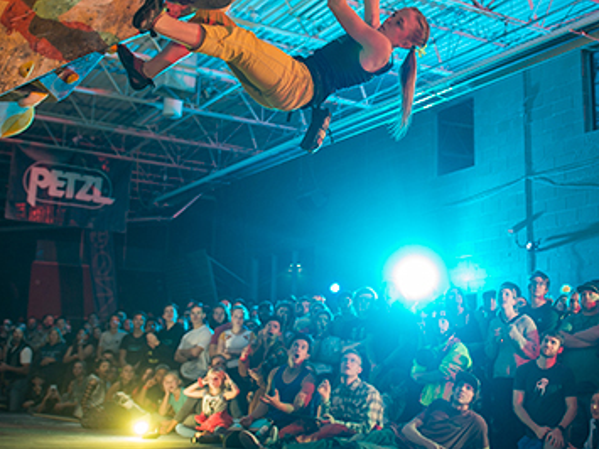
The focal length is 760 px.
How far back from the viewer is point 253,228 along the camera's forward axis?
69.3 feet

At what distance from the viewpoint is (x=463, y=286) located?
14.1 metres

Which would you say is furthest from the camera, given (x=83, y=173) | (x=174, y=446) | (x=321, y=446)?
(x=83, y=173)

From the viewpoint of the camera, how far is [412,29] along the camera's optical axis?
3879 mm

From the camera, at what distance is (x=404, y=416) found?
7.20 metres

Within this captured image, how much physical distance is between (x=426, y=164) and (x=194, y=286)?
9661mm

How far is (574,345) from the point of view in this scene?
21.5ft

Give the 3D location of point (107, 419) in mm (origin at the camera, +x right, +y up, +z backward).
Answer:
(-2318, -2374, -9980)

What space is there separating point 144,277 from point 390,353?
54.8ft

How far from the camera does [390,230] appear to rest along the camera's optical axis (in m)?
16.2

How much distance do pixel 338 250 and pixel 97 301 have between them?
7464 millimetres

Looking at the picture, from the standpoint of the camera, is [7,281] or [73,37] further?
[7,281]

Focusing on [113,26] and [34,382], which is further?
[34,382]

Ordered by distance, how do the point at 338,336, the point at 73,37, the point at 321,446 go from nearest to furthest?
the point at 73,37 → the point at 321,446 → the point at 338,336

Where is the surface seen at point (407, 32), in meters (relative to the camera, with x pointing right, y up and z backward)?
(0.57, 1.01, -3.89)

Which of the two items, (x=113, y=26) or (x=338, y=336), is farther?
(x=338, y=336)

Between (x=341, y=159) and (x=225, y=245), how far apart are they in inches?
228

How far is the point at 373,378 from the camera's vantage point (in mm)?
8075

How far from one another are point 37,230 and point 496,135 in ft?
46.9

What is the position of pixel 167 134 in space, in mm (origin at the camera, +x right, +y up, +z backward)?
(-3234, 2297, -19525)

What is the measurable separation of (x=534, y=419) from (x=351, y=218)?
36.5ft

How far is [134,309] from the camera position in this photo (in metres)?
24.1

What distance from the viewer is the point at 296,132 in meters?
17.7
